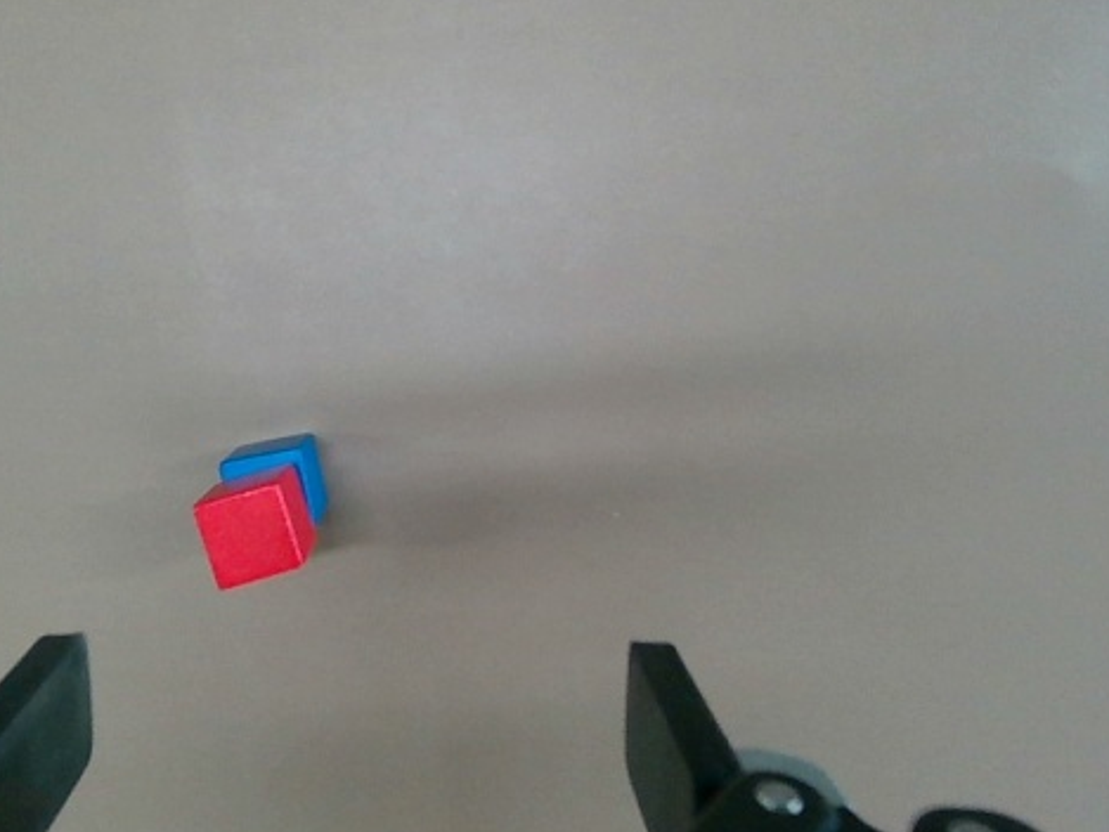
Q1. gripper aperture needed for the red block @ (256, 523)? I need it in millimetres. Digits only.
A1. 59

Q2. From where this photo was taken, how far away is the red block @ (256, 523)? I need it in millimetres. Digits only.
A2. 486

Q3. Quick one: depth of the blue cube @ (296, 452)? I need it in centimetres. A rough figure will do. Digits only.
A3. 54

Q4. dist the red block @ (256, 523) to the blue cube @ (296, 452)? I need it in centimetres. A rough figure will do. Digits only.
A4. 6

